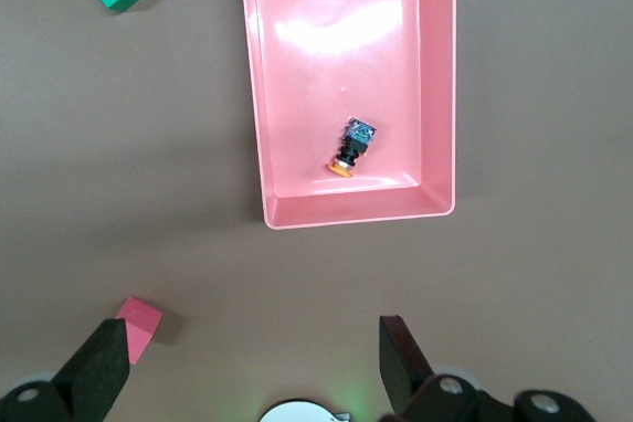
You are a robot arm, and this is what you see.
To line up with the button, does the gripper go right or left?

Right

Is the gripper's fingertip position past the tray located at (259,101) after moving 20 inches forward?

Yes

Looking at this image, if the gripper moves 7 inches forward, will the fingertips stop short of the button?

Yes

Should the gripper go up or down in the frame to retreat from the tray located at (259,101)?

Down

